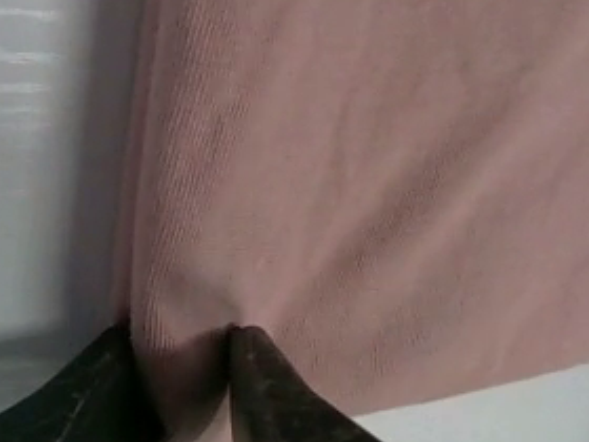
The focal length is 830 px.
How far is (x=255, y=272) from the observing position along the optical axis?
151mm

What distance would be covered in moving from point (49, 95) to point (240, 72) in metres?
0.032

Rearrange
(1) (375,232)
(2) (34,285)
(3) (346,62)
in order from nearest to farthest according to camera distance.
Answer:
(2) (34,285) → (3) (346,62) → (1) (375,232)

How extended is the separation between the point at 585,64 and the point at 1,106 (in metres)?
0.143

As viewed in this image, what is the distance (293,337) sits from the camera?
0.165 metres

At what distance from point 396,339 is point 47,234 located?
0.296 ft

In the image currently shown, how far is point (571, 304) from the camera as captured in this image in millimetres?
237

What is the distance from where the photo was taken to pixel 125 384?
13.2 centimetres

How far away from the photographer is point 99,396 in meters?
0.109

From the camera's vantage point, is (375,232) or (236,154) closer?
(236,154)

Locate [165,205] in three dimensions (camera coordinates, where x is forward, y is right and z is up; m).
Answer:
(0.134, -0.021, 0.003)

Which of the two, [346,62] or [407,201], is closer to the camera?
[346,62]

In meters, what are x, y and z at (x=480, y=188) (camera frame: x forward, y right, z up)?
(0.190, 0.041, 0.007)

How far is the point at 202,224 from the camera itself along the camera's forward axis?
0.139m

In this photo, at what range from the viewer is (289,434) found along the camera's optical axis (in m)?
0.091

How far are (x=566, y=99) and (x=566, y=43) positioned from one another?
0.015 metres

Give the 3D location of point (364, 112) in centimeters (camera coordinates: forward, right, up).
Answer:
(16.0, 1.3, 2.1)

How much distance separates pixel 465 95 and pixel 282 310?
60mm

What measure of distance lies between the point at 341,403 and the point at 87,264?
0.073 meters

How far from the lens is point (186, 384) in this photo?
0.485 feet

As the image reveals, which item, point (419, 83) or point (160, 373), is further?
point (419, 83)

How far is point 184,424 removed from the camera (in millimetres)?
150

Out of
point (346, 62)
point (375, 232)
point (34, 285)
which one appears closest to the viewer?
point (34, 285)
